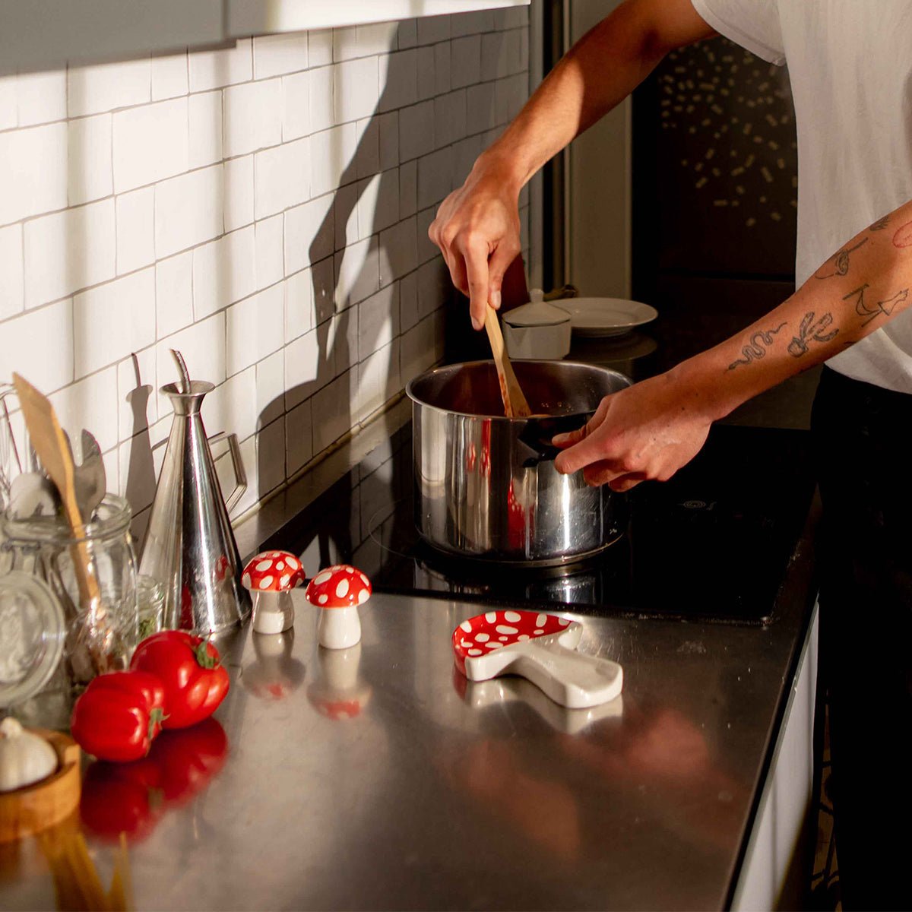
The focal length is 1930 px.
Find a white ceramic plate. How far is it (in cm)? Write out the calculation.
Location: (606, 315)
Edges: (553, 304), (656, 316)
Size in the image = sqrt((656 - 553)**2 + (316 - 304)**2) = 104 px
Physical size ~ 13.9 cm
Depth = focal length * physical size / size in the image = 1930 * 13.9 / 104 = 258.0 cm
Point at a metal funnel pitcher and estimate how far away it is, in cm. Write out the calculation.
Location: (194, 521)
Edges: (175, 352), (202, 634)
Size in the image = sqrt((202 - 175)**2 + (634 - 352)**2) = 283 px
Physical size ~ 23.8 cm
Depth = focal length * physical size / size in the image = 1930 * 23.8 / 283 = 162.3 cm
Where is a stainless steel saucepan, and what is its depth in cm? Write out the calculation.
Location: (509, 463)
Edges: (445, 366), (573, 562)
Size in the image = sqrt((573 - 445)**2 + (562 - 366)**2) = 234 px
Physical size ~ 21.4 cm
Depth = focal length * physical size / size in the image = 1930 * 21.4 / 234 = 176.5 cm
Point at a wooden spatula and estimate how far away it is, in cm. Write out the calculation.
Location: (62, 478)
Edges: (17, 374), (99, 619)
Size in the image = sqrt((99 - 17)**2 + (619 - 374)**2) = 258 px
Physical size ~ 19.5 cm
Depth = focal length * physical size / size in the image = 1930 * 19.5 / 258 = 145.9 cm
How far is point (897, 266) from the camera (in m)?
1.614
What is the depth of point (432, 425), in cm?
176.9
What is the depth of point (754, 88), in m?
2.943
